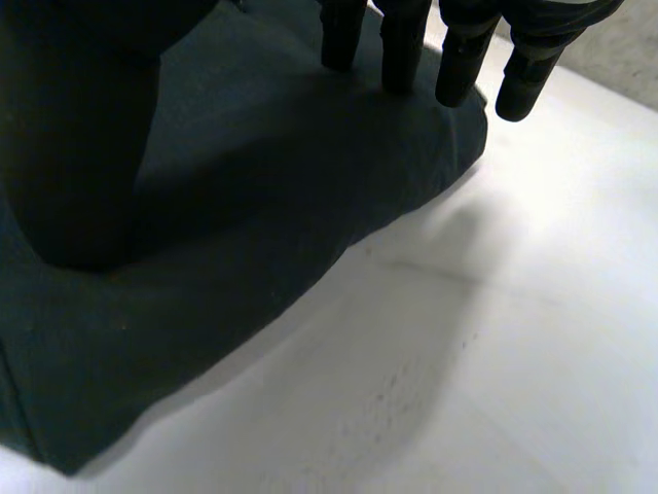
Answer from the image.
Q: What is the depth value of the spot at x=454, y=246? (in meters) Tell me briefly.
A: About 0.180 m.
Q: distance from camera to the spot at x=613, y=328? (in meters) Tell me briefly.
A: Roughly 0.167 m.
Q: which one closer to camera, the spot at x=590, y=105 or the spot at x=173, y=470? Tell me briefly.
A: Should be the spot at x=173, y=470.
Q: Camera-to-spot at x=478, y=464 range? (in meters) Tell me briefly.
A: About 0.112 m from the camera.
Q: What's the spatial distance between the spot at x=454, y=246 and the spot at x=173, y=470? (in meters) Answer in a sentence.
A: That's roughly 0.137 m.
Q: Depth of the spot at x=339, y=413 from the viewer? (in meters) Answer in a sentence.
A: I'd say 0.113 m.
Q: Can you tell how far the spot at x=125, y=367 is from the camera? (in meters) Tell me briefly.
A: Looks like 0.099 m.
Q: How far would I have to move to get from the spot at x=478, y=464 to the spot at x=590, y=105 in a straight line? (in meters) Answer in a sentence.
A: My estimate is 0.441 m.
